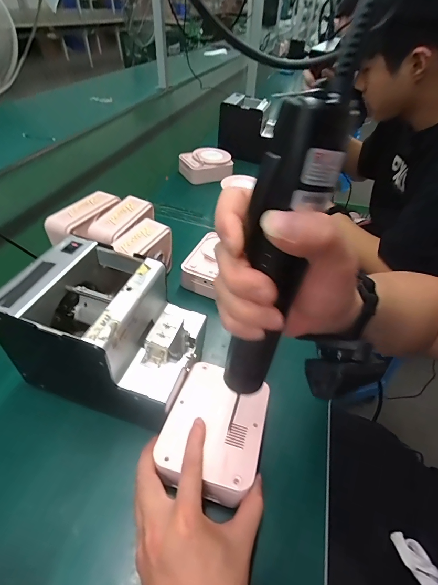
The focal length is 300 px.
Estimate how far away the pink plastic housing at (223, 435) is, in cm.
32.4
